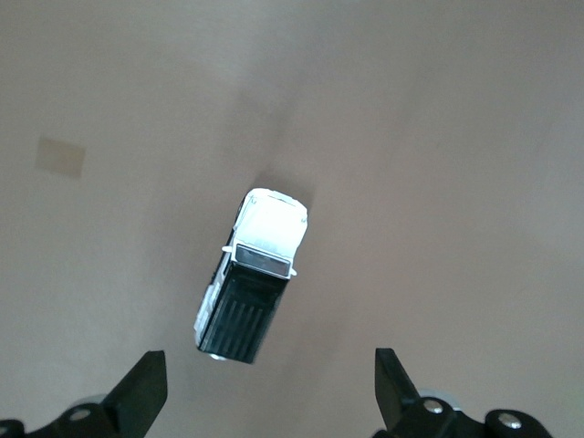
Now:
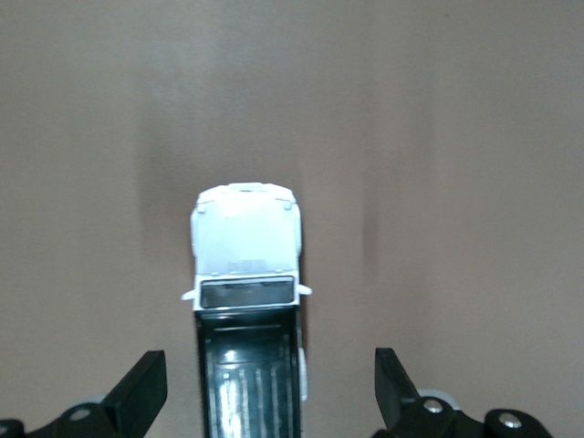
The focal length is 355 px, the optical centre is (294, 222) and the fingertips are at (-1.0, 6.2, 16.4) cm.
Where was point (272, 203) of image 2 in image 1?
[294, 213]
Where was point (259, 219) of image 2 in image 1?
[283, 219]
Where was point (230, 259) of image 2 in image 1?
[258, 237]
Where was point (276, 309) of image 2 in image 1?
[276, 277]
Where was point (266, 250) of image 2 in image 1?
[280, 240]
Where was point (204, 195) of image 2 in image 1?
[257, 192]
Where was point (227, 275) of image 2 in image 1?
[253, 245]
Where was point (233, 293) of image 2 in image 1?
[253, 258]
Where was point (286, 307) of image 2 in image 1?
[282, 278]
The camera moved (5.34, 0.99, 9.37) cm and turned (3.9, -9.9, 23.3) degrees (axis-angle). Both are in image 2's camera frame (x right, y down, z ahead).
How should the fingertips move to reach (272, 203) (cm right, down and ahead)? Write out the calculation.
In image 1: (294, 213)
Lens distortion: small
Without the rotation = (294, 213) rotated by (-3.9, 9.9, -23.3) degrees = (356, 225)
Disparity in x = 356 - 272 = 84 px
Pixels from centre = 356 - 294 = 62 px
Depth = (focal length · move right - pixels from centre · move ahead) / disparity = (355 · 5.34 - 62 · 9.37) / 84 = (1895.7 - 580.94) / 84 = 1314.76 / 84 = 15.7 cm
Right of the camera = (x - centre x) · depth / focal length = (272 - 294) · 15.7 / 355 = -1.0 cm
Down from the camera = (y - centre y) · depth / focal length = (203 - 222) · 15.7 / 355 = -0.8 cm
Offset = (right, down, depth) - fingertips = (-1.0, -0.8, 15.7) - (-1.0, 6.2, 16.4) = (0.0, -7.0, -0.7) cm
Is that point where the fingertips would close? no
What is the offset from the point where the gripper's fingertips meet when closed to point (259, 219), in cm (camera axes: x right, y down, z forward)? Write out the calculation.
In image 1: (283, 219)
Lens distortion: small
Without the rotation = (283, 219) rotated by (-3.9, 9.9, -23.3) degrees = (348, 235)
Disparity in x = 348 - 259 = 89 px
Pixels from centre = 348 - 294 = 54 px
Depth = (focal length · move right - pixels from centre · move ahead) / disparity = (355 · 5.34 - 54 · 9.37) / 89 = (1895.7 - 505.98) / 89 = 1389.72 / 89 = 15.6 cm
Right of the camera = (x - centre x) · depth / focal length = (259 - 294) · 15.6 / 355 = -1.5 cm
Down from the camera = (y - centre y) · depth / focal length = (219 - 222) · 15.6 / 355 = -0.1 cm
Offset = (right, down, depth) - fingertips = (-1.5, -0.1, 15.6) - (-1.0, 6.2, 16.4) = (-0.5, -6.3, -0.8) cm
Is that point where the fingertips would close? no
